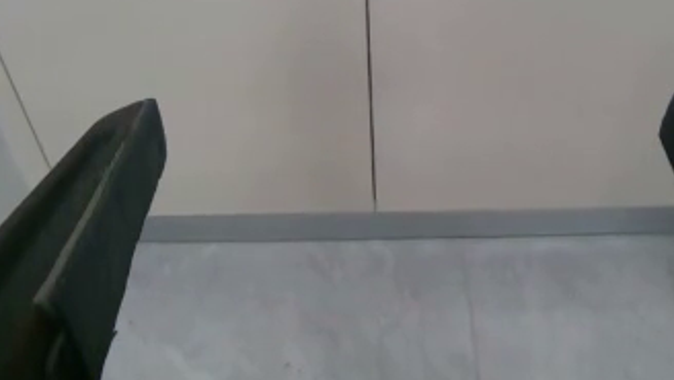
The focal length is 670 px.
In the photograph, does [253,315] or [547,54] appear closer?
[547,54]

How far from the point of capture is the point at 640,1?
2.177 feet

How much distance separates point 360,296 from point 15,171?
18.66 inches

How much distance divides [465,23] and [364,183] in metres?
0.262

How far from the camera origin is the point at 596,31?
27.24 inches

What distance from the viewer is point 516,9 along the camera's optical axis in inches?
26.73

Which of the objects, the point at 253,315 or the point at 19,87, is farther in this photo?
the point at 253,315

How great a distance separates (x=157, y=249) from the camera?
102.4cm

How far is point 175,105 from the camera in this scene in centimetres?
77.8

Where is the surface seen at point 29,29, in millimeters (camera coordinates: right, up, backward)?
(-324, 170, -707)

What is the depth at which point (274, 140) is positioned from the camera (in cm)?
81.6

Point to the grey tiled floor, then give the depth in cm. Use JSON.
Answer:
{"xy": [412, 348], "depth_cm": 87.5}

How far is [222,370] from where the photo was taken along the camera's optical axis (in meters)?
0.868

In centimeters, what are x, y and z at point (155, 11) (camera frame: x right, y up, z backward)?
(-18.8, 18.6, -69.1)

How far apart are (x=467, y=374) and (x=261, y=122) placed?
0.405 meters

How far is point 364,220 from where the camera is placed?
0.986 metres

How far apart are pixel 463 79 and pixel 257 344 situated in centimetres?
43.8

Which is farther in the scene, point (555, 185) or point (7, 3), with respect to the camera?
point (555, 185)
